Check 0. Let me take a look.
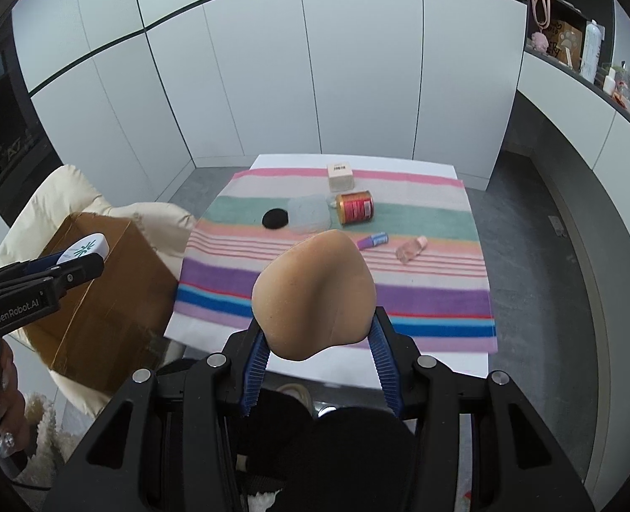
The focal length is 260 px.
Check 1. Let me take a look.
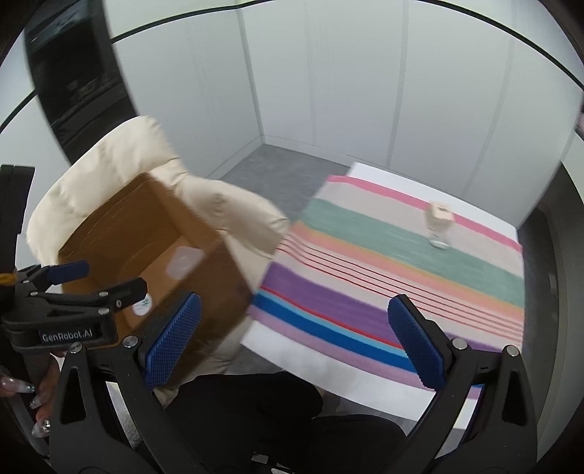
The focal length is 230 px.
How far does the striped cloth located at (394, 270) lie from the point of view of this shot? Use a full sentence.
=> The camera is separated from the striped cloth located at (394, 270) by 39.5 centimeters.
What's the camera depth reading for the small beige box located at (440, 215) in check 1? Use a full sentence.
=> Along the camera's viewing axis, the small beige box located at (440, 215) in check 1 is 41.1 centimeters out.
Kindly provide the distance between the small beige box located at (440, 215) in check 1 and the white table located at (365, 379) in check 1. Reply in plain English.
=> Straight-line distance, the small beige box located at (440, 215) in check 1 to the white table located at (365, 379) in check 1: 36.1 centimeters.
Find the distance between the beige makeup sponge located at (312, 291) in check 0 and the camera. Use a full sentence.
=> The distance from the camera to the beige makeup sponge located at (312, 291) in check 0 comes out to 9.6 centimeters.
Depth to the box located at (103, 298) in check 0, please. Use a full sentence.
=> The scene depth at the box located at (103, 298) in check 0 is 29.7 centimeters.
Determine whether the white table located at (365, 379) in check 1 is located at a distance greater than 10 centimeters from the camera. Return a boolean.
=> True
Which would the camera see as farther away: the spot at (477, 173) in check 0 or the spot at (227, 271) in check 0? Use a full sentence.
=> When the spot at (477, 173) in check 0 and the spot at (227, 271) in check 0 are compared by camera distance, the farther is the spot at (477, 173) in check 0.
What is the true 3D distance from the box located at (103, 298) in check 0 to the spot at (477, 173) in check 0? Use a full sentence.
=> As the crow flies, the box located at (103, 298) in check 0 to the spot at (477, 173) in check 0 is 150.0 centimeters.
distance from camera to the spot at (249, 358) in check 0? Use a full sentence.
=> By my estimate, the spot at (249, 358) in check 0 is 7.9 centimeters from the camera.
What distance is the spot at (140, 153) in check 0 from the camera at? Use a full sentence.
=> The spot at (140, 153) in check 0 sits 108.4 centimeters from the camera.
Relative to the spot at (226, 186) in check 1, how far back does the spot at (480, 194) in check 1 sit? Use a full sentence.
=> Depth-wise, the spot at (480, 194) in check 1 exceeds the spot at (226, 186) in check 1 by 40.2 centimeters.
